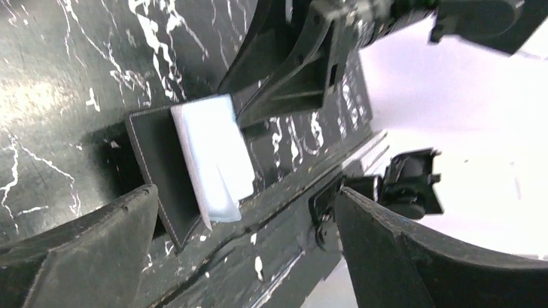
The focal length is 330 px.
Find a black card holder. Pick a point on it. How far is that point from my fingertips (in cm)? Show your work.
Where the fingertips would meet: at (244, 193), depth ≈ 14.9 cm
Black card holder: at (150, 125), depth ≈ 22.4 cm
Ahead = object depth − fingertip depth = 22.4 − 14.9 = 7.5 cm
Right of the fingertips ≈ -6.6 cm
Down from the fingertips ≈ -3.8 cm
Distance = √(ahead² + right² + down²) = √(7.5² + (-6.6)² + (-3.8)²) = 10.7 cm
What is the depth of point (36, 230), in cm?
19.4
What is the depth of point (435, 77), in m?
0.641
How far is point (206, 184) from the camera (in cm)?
25.4
